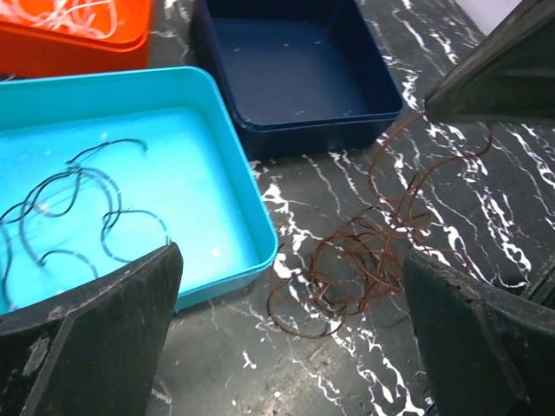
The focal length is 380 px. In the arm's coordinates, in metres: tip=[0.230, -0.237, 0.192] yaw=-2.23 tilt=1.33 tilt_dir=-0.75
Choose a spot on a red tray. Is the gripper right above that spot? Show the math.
Red tray: pixel (38, 48)
Where the gripper would land: (216, 320)
Gap right in the image ≈ -0.166 m
Gap up in the image ≈ 0.196 m
Image right, in the arm's axes = (cos(yaw), sin(yaw)) = (cos(-2.23), sin(-2.23)) = (-0.612, -0.790)
Image up, in the arm's axes = (-sin(yaw), cos(yaw)) = (0.790, -0.612)
Move = gap right · image right + gap up · image up = -0.166 · (-0.612, -0.790) + 0.196 · (0.790, -0.612) = (0.256, 0.011) m
New position = tip + move = (0.230, -0.237) + (0.256, 0.011) = (0.486, -0.226) m
Length of the move = √(0.256² + 0.011²) = 0.256 m
Lined up (within 0.02 m)? 0.256 ≥ 0.02, so no
